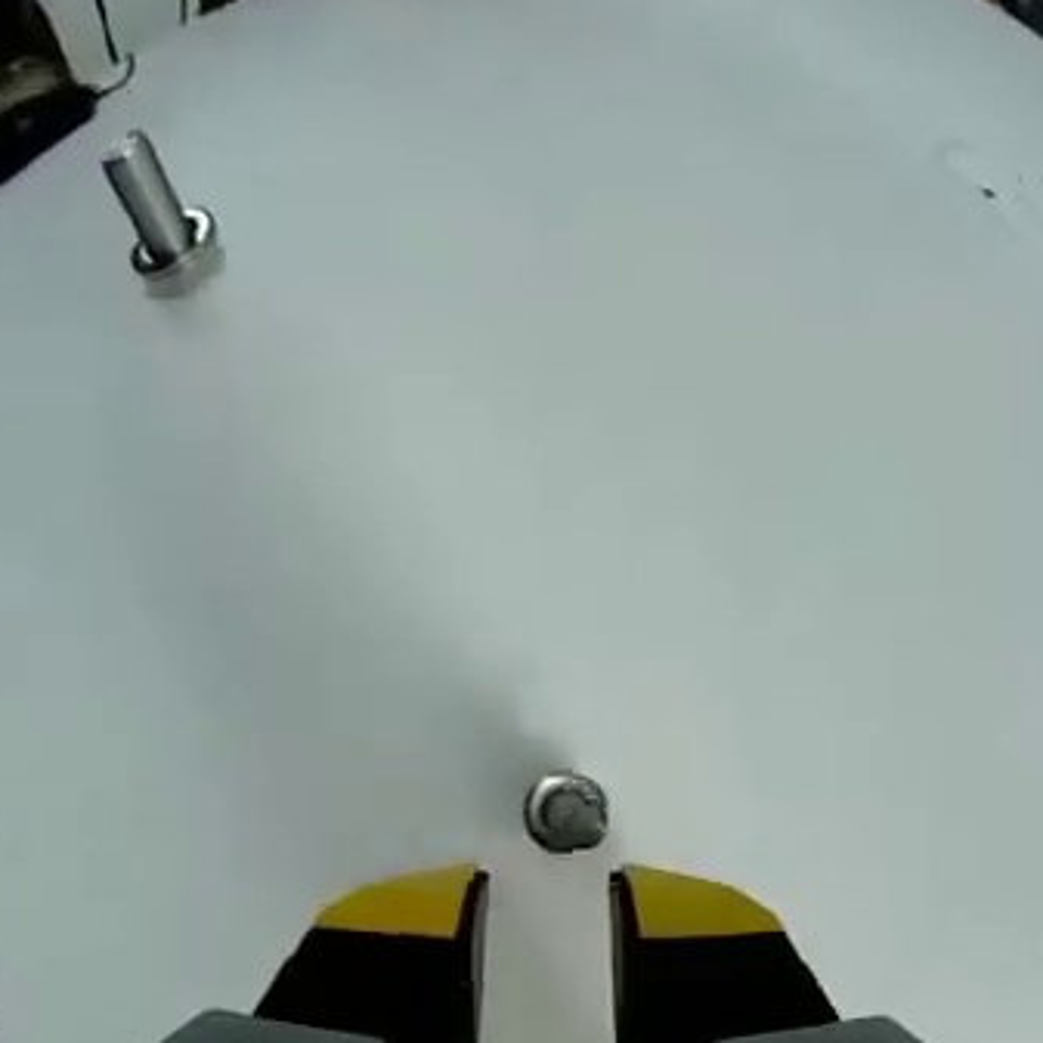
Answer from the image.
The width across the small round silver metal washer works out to 0.8 in.
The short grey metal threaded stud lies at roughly 7.0 in from the camera.
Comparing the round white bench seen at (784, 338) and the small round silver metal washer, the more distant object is the round white bench.
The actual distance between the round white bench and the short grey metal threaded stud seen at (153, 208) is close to 9.0 in.
